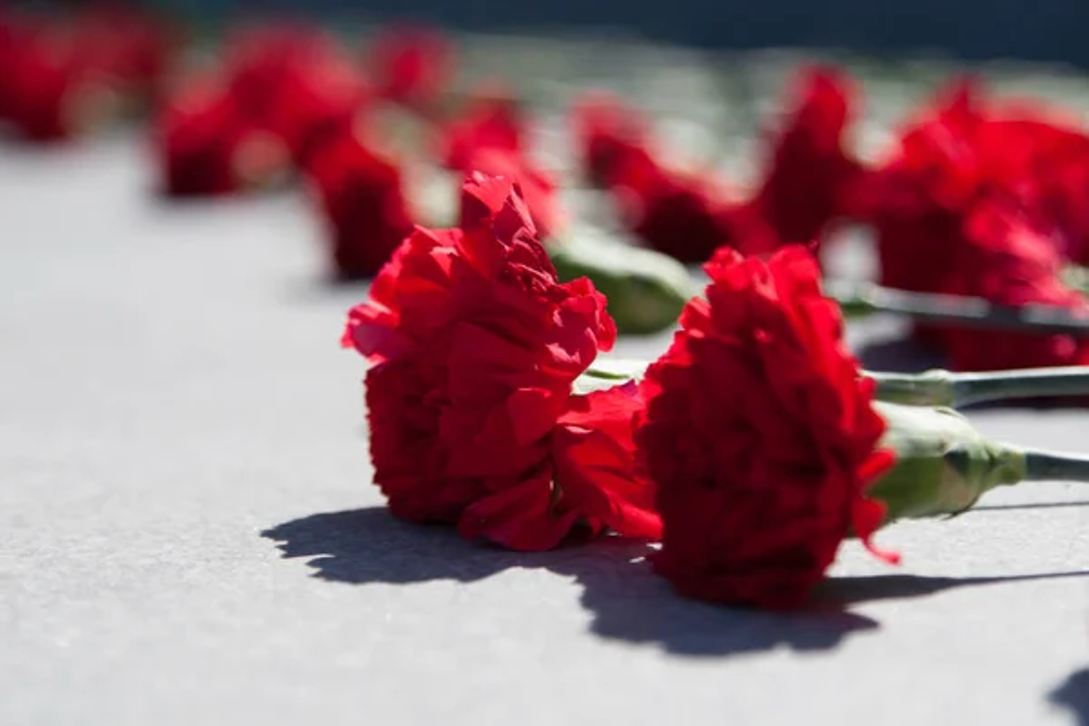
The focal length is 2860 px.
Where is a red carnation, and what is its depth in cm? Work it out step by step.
Location: (494, 387)
Edge pixels: (432, 231), (556, 543)
Size in the image = sqrt((556 - 432)^2 + (543 - 231)^2) = 336 px
Physical size: about 6.1 cm
Distance from the camera = focal length * physical size / size in the image = 2860 * 6.1 / 336 = 51.9 cm
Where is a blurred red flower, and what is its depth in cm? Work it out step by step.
Location: (810, 160)
Edge pixels: (790, 242), (830, 69)
Size in the image = sqrt((830 - 790)^2 + (242 - 69)^2) = 178 px
Physical size: about 5.3 cm
Distance from the camera = focal length * physical size / size in the image = 2860 * 5.3 / 178 = 85.2 cm
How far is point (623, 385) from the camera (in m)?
0.520
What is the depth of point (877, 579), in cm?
51.4
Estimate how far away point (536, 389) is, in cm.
50.8
